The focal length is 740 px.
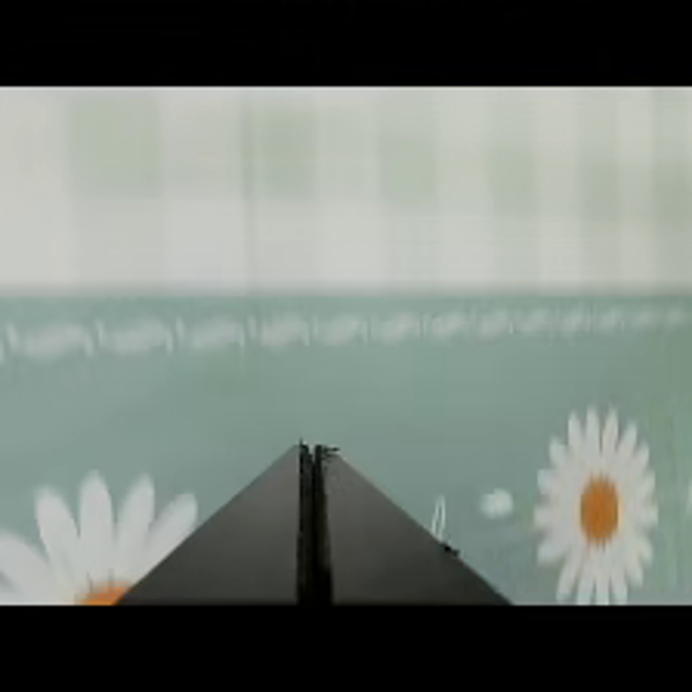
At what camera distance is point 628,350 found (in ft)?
1.58

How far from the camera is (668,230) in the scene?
50.7 centimetres

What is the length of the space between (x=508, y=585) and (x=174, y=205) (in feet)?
0.91

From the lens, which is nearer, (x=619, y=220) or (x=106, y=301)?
(x=106, y=301)

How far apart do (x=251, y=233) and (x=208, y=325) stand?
1.88 inches

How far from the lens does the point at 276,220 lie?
1.132 feet

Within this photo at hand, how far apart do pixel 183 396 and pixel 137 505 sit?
49 mm

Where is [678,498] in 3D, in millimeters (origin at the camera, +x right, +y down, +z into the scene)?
(242, 96, 506)

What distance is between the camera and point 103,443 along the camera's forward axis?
0.30 meters

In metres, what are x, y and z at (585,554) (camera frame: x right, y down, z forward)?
(0.161, 0.120, 0.454)

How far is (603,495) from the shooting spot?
46.5 cm

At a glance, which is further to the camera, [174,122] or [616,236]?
[616,236]

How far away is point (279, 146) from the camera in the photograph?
13.59 inches

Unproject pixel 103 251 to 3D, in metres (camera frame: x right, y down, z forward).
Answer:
(-0.089, -0.043, 0.303)

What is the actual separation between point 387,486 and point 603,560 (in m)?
0.18

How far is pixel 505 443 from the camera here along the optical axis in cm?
42.2

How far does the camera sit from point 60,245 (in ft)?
0.96

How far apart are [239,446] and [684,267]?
1.171ft

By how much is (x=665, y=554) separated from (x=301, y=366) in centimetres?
30.6

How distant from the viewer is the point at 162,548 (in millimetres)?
315
